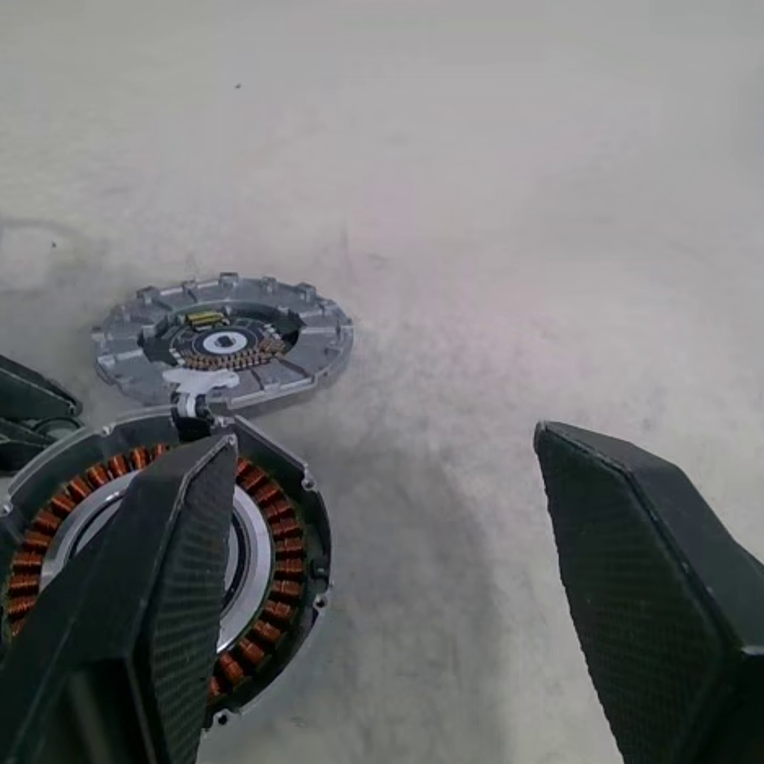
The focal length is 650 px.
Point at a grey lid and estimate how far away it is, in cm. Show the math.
Position in the image: (274, 333)
Edge pixels: (99, 365), (351, 321)
Size in pixels = sqrt((351 - 99)^2 + (365 - 321)^2) = 256 px
True size ≈ 8.9 cm
Distance from the camera = focal length * true size / size in pixels = 650 * 8.9 / 256 = 22.6 cm
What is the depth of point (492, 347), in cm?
24.6
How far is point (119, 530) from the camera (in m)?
0.071
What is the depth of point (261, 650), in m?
0.156
